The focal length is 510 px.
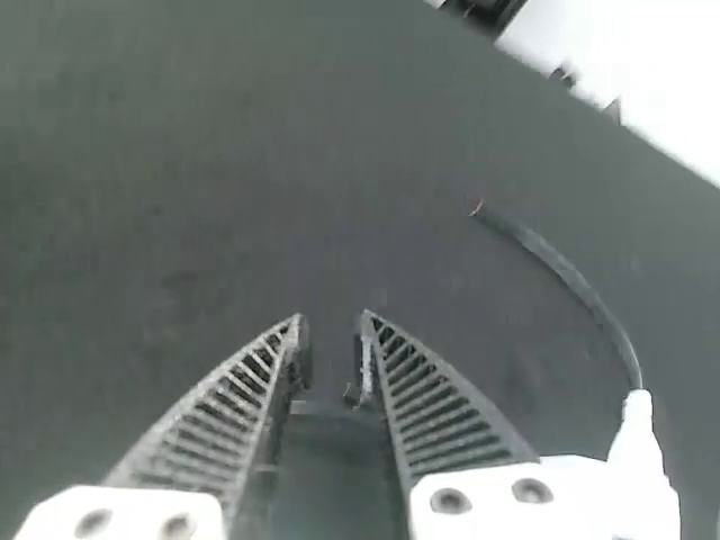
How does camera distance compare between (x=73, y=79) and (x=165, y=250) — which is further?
(x=73, y=79)

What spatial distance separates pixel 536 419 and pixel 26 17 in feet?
0.957

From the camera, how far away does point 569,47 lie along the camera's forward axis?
148.4 centimetres

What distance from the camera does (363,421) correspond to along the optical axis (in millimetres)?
197

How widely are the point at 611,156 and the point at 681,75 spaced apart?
1142 millimetres

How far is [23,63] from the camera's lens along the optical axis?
21.7 cm

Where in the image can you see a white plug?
[639,444]

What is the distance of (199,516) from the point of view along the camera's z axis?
2.81 inches

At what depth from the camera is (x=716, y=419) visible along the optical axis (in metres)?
0.276

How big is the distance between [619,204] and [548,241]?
3.40 inches

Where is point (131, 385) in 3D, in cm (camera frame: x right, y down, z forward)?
(-7.4, 4.1, 17.2)

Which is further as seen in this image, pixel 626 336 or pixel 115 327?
pixel 626 336

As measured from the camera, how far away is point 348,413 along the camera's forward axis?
196 mm

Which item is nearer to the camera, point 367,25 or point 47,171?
point 47,171

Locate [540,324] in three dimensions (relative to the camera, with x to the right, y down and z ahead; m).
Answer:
(0.095, 0.032, 0.259)

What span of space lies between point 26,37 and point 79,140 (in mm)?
60

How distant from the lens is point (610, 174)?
0.356 metres

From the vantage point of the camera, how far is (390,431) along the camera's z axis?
0.301 ft
